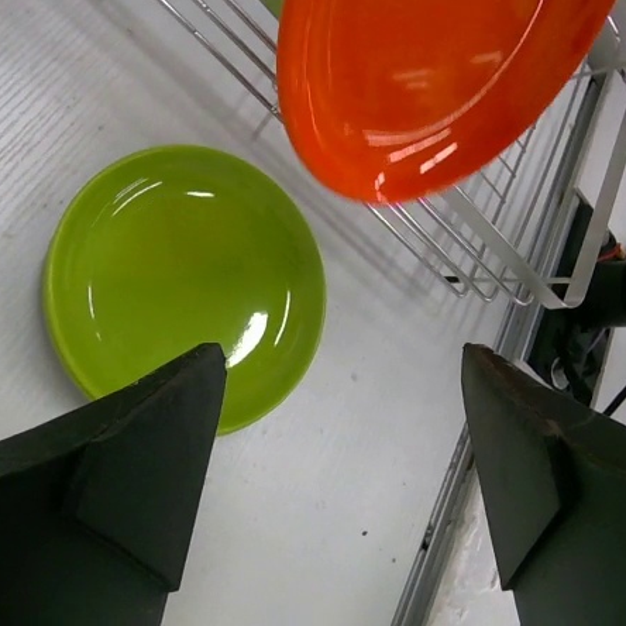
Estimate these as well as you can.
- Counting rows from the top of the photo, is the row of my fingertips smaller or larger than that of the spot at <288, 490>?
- Smaller.
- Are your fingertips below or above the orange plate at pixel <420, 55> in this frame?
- Below.
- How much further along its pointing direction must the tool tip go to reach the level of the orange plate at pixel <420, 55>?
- 12.0 cm.
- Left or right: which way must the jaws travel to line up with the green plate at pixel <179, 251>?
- Left.
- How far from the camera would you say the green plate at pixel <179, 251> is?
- 29.5 cm.
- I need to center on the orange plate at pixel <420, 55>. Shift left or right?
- Right.
